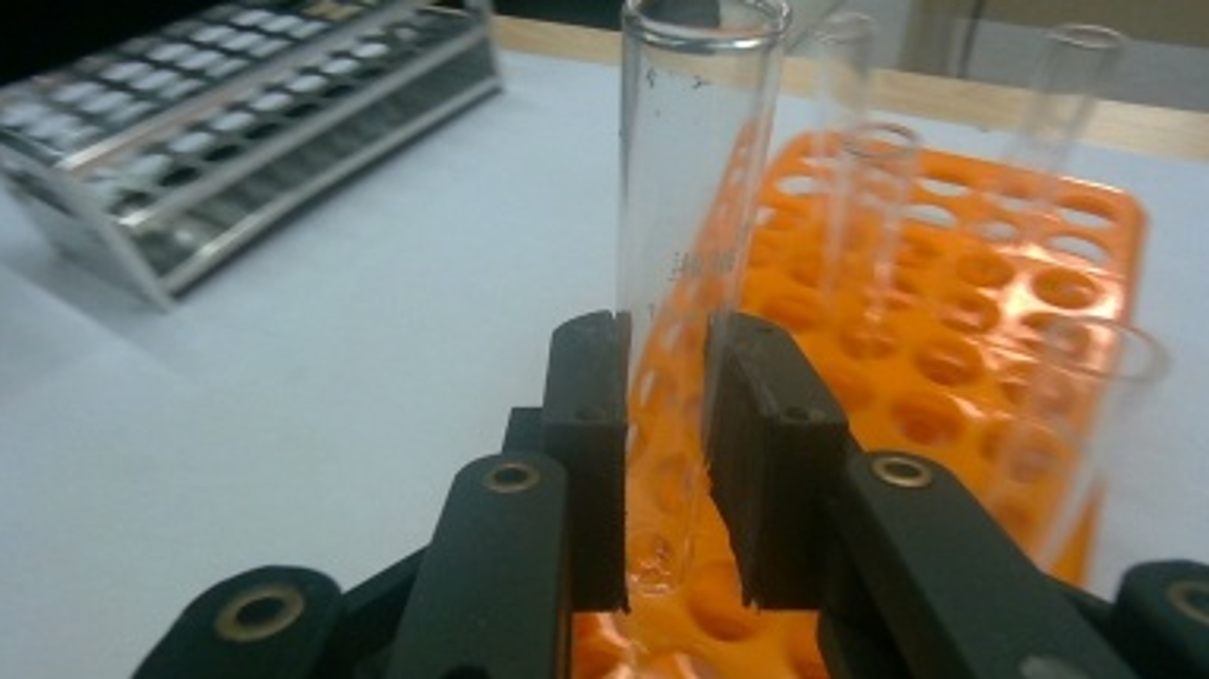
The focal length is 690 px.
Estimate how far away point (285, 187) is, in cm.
33.8
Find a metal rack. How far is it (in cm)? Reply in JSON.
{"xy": [162, 146], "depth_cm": 29.5}
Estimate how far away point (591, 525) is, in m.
0.080
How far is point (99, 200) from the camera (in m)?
0.271
